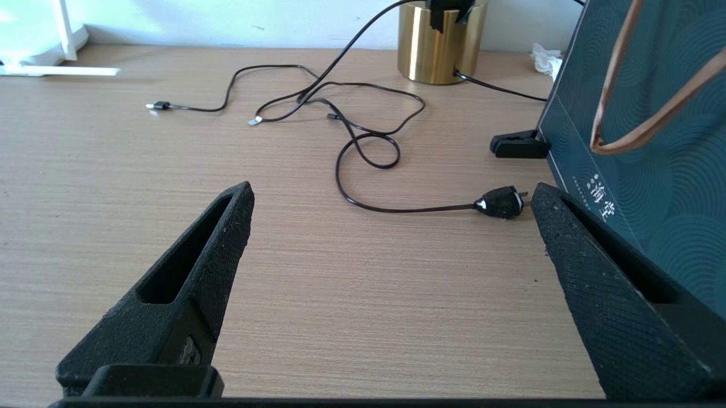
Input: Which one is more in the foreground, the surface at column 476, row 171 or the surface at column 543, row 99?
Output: The surface at column 476, row 171 is nearer.
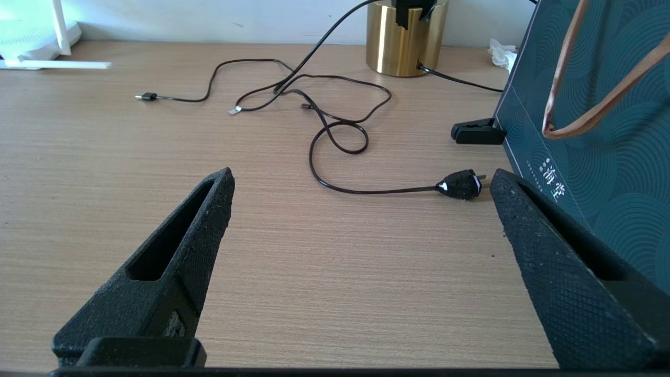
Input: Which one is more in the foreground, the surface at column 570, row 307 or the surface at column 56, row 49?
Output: The surface at column 570, row 307 is nearer.
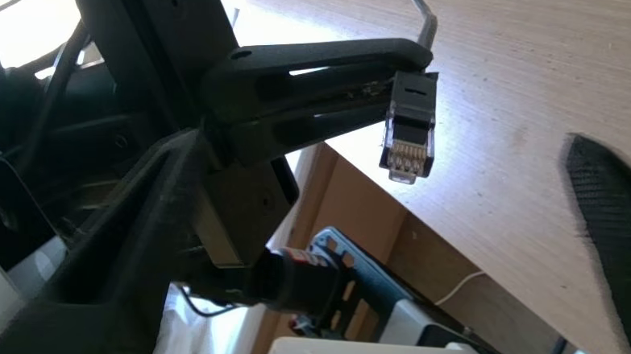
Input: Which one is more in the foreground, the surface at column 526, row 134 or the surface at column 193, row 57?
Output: The surface at column 193, row 57 is nearer.
